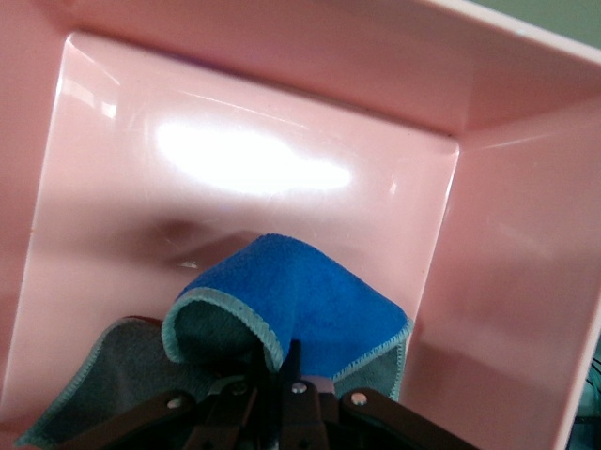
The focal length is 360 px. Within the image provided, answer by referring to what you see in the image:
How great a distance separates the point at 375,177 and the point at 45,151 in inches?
6.72

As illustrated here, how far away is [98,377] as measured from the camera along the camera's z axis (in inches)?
6.85

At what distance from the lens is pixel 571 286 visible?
138 millimetres

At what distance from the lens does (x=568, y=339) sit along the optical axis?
0.442ft

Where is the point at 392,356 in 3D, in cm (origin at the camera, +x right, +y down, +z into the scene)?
(4.5, 6.5, 17.9)

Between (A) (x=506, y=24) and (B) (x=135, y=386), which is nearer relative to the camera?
(A) (x=506, y=24)

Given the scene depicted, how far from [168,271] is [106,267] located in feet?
0.102

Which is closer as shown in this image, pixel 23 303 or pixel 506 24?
pixel 506 24

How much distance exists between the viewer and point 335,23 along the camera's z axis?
12.4 centimetres

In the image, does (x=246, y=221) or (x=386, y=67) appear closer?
(x=386, y=67)

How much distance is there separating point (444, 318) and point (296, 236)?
0.312 ft

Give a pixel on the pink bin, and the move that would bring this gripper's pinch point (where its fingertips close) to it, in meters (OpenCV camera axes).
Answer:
[283, 112], offset (0.000, -0.121, 0.031)

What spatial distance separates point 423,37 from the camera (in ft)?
0.396

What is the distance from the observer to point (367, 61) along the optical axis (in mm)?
147

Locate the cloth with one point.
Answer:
[310,313]

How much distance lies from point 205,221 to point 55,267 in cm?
7.8

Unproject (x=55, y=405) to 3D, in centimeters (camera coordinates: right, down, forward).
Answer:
(-11.6, 8.4, 16.9)

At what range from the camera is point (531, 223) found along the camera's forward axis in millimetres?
159

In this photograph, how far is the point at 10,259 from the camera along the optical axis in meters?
0.170
